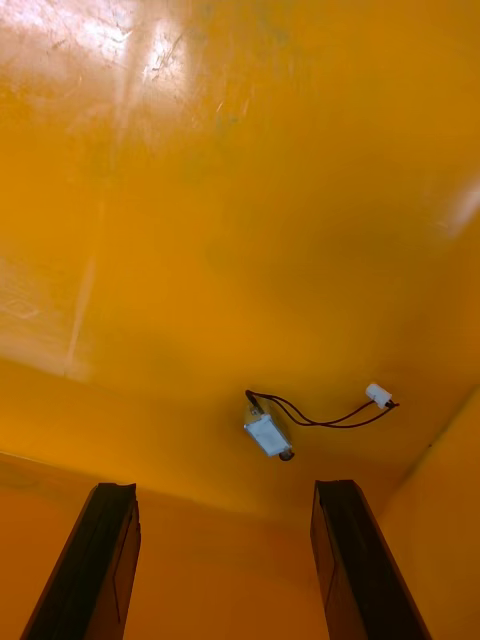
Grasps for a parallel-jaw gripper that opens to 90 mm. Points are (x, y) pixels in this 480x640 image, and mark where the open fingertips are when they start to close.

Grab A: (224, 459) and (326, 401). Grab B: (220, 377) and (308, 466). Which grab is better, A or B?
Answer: A

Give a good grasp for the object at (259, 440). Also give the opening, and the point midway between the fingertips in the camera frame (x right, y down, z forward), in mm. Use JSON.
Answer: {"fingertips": [[238, 449], [310, 414]], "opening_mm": 34, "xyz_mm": [18, 50, 160]}

